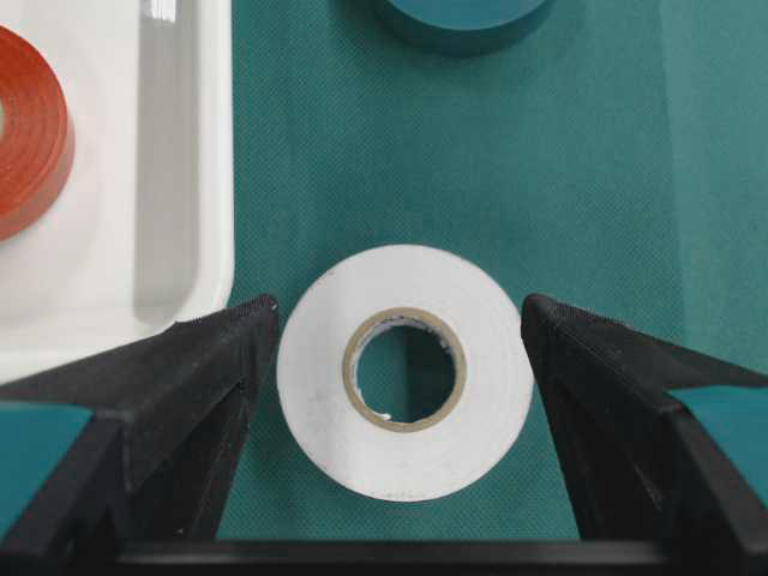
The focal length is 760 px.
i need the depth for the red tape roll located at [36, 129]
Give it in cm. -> roughly 23.9 cm
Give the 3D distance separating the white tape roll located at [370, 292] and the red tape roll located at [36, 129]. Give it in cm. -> roughly 11.7 cm
